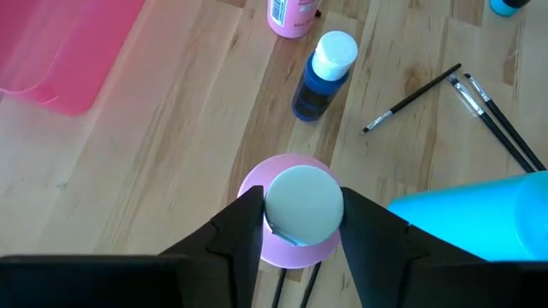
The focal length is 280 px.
Scanning upward from the bottom edge of the image, which of the pink bottle located at (292, 13) or the tiny blue bottle located at (326, 73) do you hit first?
the tiny blue bottle
If you swept your eyes down from the top edge of the picture, which of the pink bottle located at (292, 13) or the tiny blue bottle located at (326, 73) would you come to first?
the pink bottle
